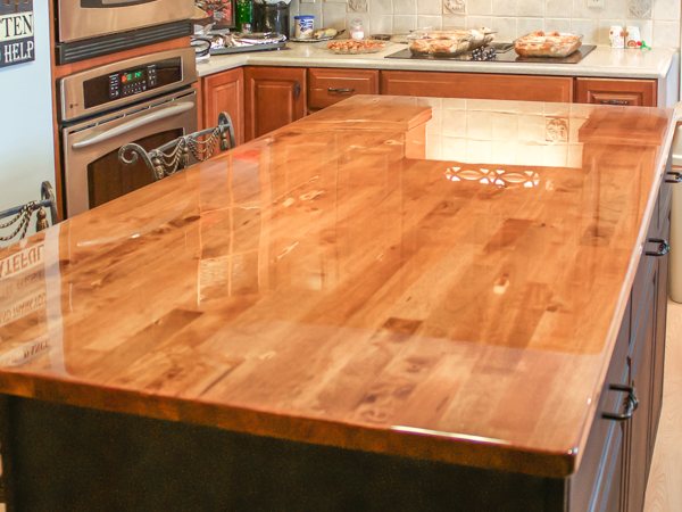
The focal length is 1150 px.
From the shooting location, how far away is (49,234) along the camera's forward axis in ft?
6.84

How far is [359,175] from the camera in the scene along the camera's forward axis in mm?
2514

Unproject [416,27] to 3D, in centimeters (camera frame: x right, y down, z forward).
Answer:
(37, -111, 560)

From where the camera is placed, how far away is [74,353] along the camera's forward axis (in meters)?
1.48

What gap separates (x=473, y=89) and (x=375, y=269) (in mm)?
3103

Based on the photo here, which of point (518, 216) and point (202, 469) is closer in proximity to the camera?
point (202, 469)

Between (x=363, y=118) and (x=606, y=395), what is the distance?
1669mm

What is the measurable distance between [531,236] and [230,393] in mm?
856

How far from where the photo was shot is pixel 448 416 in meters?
1.30

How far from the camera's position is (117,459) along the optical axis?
5.02 feet

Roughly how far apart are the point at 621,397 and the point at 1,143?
6.51 feet

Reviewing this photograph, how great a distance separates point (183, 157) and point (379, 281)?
1327mm

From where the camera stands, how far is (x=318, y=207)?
2.24 meters

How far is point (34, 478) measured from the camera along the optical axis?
160 centimetres

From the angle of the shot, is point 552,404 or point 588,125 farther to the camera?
point 588,125

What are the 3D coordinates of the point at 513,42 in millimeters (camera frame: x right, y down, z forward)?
(804, -995, 5363)

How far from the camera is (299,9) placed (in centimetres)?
576

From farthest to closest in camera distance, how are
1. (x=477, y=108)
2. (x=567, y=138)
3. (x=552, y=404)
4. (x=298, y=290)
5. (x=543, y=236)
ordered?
(x=477, y=108) → (x=567, y=138) → (x=543, y=236) → (x=298, y=290) → (x=552, y=404)

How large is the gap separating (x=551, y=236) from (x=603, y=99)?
108 inches

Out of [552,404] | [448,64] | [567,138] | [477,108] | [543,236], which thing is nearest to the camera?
[552,404]

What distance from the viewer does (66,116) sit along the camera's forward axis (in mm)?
3484

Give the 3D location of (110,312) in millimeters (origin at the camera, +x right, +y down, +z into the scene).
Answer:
(-330, 81, 1646)

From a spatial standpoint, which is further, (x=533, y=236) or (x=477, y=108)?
(x=477, y=108)
